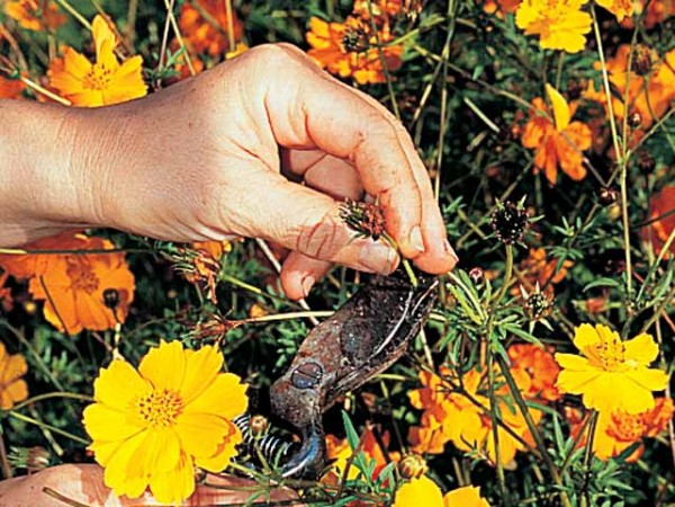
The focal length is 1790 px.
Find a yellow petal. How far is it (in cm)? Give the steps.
Pixel: (222, 398)
Edges: (185, 410), (245, 390)
Span in pixels = sqrt((245 - 185)**2 + (410 - 390)**2) = 63 px
Physical span ~ 2.1 cm
Distance = focal length * physical span / span in pixels = 1790 * 2.1 / 63 = 59.7 cm
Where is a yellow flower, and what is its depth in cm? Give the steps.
Pixel: (164, 420)
Edges: (105, 471), (230, 373)
Span in pixels = sqrt((230 - 105)**2 + (471 - 373)**2) = 159 px
Physical span ~ 5.2 cm
Distance = focal length * physical span / span in pixels = 1790 * 5.2 / 159 = 58.5 cm
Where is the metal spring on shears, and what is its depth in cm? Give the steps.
Pixel: (261, 442)
Edges: (232, 419), (286, 460)
Span in pixels = sqrt((286 - 232)**2 + (460 - 419)**2) = 68 px
Physical span ~ 2.2 cm
Distance = focal length * physical span / span in pixels = 1790 * 2.2 / 68 = 57.9 cm
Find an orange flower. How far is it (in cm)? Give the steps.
Pixel: (468, 415)
Edges: (411, 403), (538, 420)
Span in pixels = sqrt((538 - 411)**2 + (420 - 403)**2) = 128 px
Physical span ~ 4.7 cm
Distance = focal length * physical span / span in pixels = 1790 * 4.7 / 128 = 65.7 cm
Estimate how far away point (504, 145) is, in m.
0.758
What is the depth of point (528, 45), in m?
0.770
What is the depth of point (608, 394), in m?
0.573
